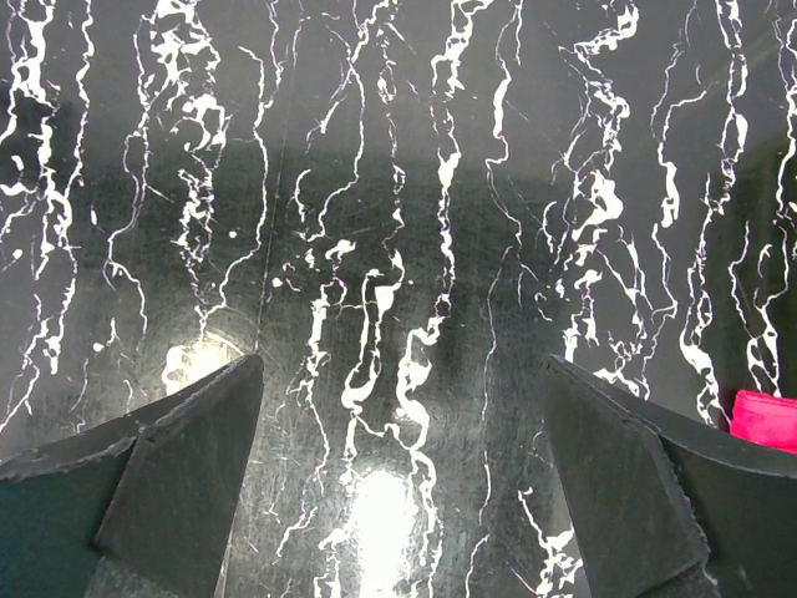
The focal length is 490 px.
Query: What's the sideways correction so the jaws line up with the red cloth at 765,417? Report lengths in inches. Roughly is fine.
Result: 11 inches to the right
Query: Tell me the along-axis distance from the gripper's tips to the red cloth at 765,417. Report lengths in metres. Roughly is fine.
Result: 0.08 metres
